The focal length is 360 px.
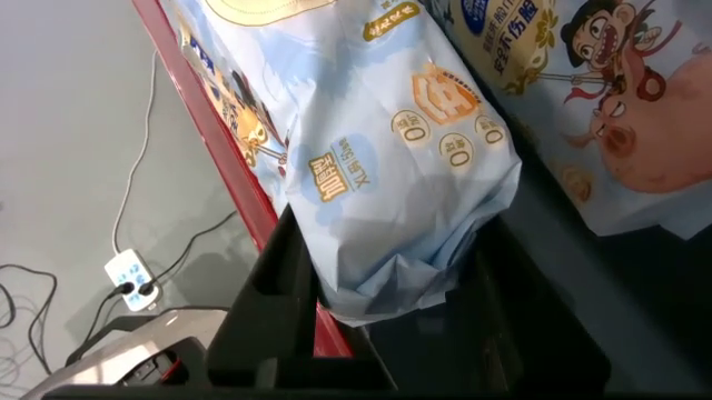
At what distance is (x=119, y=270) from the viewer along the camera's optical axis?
1094 millimetres

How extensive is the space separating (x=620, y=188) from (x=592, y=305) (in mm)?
65

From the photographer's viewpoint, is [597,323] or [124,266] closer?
[597,323]

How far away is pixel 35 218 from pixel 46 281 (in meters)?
0.212

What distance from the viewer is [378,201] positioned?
0.277 feet

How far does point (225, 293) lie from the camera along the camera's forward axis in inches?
40.49

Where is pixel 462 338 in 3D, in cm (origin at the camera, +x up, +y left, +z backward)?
(-6.9, -5.4, -17.9)

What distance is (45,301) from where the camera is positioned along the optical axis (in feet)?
3.548

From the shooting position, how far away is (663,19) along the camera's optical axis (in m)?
0.122

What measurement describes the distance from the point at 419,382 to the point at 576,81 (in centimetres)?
15.5

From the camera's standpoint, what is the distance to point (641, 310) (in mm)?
182

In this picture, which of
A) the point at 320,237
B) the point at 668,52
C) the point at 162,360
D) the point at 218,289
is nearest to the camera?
the point at 320,237

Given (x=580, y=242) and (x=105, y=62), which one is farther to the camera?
(x=105, y=62)

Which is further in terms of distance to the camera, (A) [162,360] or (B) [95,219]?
(B) [95,219]

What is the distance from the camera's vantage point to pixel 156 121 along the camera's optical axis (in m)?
1.185

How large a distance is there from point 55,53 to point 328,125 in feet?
5.517

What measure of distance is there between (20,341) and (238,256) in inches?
27.06

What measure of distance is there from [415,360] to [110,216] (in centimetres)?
122.9

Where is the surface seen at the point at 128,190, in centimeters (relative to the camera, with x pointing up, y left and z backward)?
(2.9, 70.6, -113.7)

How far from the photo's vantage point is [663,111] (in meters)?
0.129

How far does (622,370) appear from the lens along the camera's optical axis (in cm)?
17.4

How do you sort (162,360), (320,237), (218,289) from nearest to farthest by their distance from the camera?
(320,237)
(162,360)
(218,289)

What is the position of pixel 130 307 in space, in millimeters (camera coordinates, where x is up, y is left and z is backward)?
(-315, 651, -1058)
